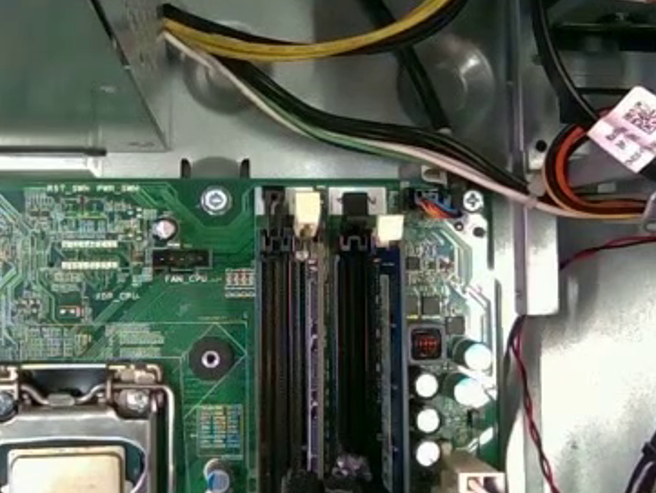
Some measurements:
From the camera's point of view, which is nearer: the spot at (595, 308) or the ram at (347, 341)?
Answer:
The ram at (347, 341).
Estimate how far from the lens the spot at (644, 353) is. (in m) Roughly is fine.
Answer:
Approximately 0.23 m.
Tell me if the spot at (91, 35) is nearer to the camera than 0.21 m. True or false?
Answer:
True.
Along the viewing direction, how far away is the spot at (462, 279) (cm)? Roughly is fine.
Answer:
Approximately 21 cm.
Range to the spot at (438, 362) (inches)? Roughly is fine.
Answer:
Approximately 8 in.
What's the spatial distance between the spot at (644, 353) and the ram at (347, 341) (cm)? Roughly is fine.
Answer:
Approximately 10 cm.
